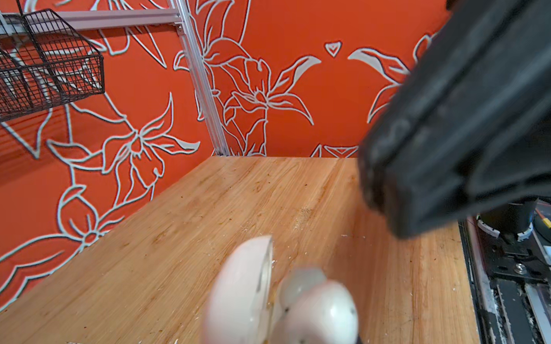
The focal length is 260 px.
### Of the point at <405, 20> and the point at <475, 277>, which sits deeper in the scene?
The point at <405, 20>

### Please report the distance between the lens and the point at <55, 273>. Use m.
0.529 metres

### How far does the point at <90, 221> sit from the point at <248, 134>? Use m.
0.494 metres

### The point at <157, 331> or the point at <90, 221>: which one is nearer the camera?
The point at <157, 331>

